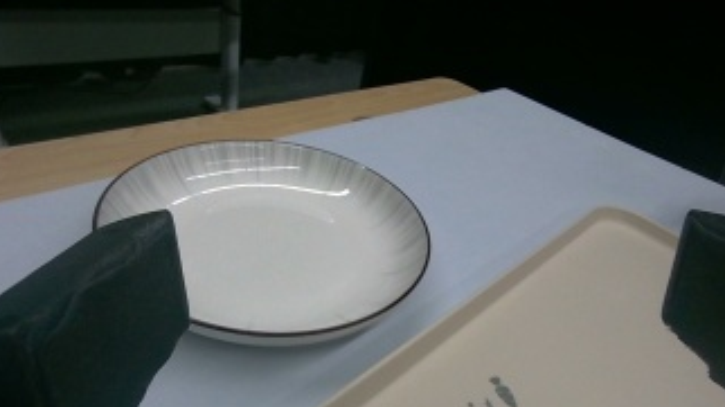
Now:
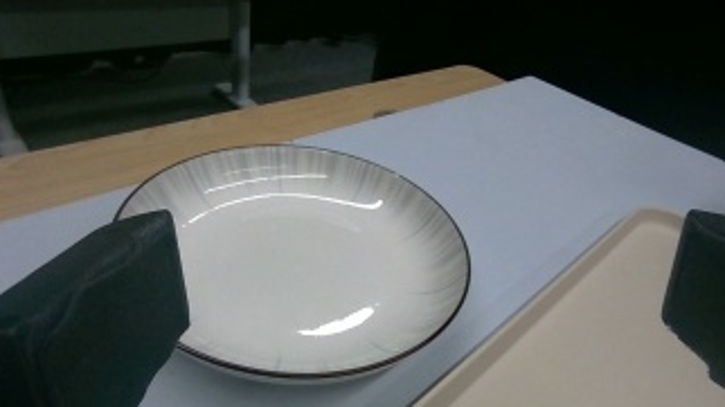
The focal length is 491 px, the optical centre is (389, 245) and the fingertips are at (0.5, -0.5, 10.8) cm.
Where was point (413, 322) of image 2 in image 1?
[375, 297]
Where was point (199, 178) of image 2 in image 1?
[181, 167]
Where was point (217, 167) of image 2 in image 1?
[198, 158]
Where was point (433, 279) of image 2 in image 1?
[396, 262]
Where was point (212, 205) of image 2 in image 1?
[192, 191]
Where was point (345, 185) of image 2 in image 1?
[319, 177]
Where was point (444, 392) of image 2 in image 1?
[400, 356]
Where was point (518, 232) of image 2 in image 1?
[482, 226]
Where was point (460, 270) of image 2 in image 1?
[421, 252]
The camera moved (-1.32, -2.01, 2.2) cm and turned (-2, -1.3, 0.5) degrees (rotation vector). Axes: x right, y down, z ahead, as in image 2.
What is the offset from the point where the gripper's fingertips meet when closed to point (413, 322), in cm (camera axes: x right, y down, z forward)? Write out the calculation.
Match in image 1: (375, 297)
Lens distortion: small
Corrected for the turn = (375, 297) rotated by (2, 1.3, -0.5) degrees = (387, 280)
Parallax in y = 280 - 322 = -42 px
Pixels from centre = 280 - 245 = 35 px
Depth = (focal length * move down - pixels from centre * move ahead) / parallax = (491 * (-2.01) - 35 * 2.2) / (-42) = (-986.91 - 77) / (-42) = -1063.91 / (-42) = 25.3 cm
Right of the camera = (x - centre x) * depth / focal length = (413 - 389) * 25.3 / 491 = 1.2 cm
Down from the camera = (y - centre y) * depth / focal length = (322 - 245) * 25.3 / 491 = 4.0 cm
From the fingertips = (right, down, depth) - fingertips = (1.2, 4.0, 25.3) - (0.5, -0.5, 10.8) = (0.7, 4.5, 14.5) cm
Would closing now pinch that exact spot? no
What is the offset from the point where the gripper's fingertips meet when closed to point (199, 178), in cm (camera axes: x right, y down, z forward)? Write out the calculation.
Match in image 1: (181, 167)
Lens distortion: small
Corrected for the turn = (181, 167) rotated by (2, 1.3, -0.5) degrees = (192, 152)
Parallax in y = 152 - 178 = -26 px
Pixels from centre = 152 - 245 = -93 px
Depth = (focal length * move down - pixels from centre * move ahead) / parallax = (491 * (-2.01) - (-93) * 2.2) / (-26) = (-986.91 - (-204.6)) / (-26) = -782.31 / (-26) = 30.1 cm
Right of the camera = (x - centre x) * depth / focal length = (199 - 389) * 30.1 / 491 = -11.6 cm
Down from the camera = (y - centre y) * depth / focal length = (178 - 245) * 30.1 / 491 = -4.1 cm
From the fingertips = (right, down, depth) - fingertips = (-11.6, -4.1, 30.1) - (0.5, -0.5, 10.8) = (-12.1, -3.6, 19.3) cm
Would closing now pinch that exact spot? no
